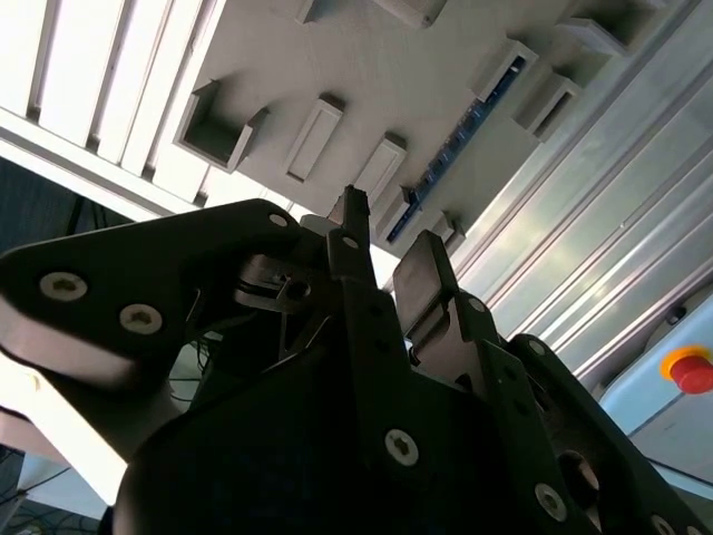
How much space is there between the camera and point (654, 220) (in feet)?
1.045

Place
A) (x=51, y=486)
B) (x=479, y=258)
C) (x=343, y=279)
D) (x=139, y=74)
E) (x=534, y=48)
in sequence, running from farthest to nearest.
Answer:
(x=51, y=486)
(x=479, y=258)
(x=139, y=74)
(x=534, y=48)
(x=343, y=279)

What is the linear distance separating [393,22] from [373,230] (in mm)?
133

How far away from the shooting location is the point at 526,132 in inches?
11.20

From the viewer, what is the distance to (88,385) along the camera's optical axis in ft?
0.221

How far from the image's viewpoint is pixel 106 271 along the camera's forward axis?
0.247 feet

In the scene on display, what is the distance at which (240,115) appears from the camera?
0.930ft

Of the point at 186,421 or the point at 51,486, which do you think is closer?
the point at 186,421

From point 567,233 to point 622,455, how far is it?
0.262 m

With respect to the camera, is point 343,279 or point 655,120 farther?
point 655,120

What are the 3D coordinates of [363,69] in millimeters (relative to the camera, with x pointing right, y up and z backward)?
(5, 117, -266)

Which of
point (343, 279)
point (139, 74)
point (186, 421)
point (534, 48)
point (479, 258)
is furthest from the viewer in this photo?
point (479, 258)

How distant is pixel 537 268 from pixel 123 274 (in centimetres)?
32.3

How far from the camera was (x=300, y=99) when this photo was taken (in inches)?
10.89

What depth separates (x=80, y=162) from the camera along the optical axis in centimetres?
31.0

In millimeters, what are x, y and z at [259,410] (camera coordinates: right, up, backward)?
(-15, -23, -68)

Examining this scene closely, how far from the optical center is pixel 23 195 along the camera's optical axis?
1.228 metres

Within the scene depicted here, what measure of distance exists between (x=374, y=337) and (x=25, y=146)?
1.101ft

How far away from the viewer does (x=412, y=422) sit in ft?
0.236

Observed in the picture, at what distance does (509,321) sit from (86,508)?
83.21 inches

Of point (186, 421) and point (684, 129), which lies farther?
point (684, 129)

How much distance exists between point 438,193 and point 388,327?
0.230 meters

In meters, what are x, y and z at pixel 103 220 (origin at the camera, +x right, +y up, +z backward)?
(-0.683, 0.119, -1.187)
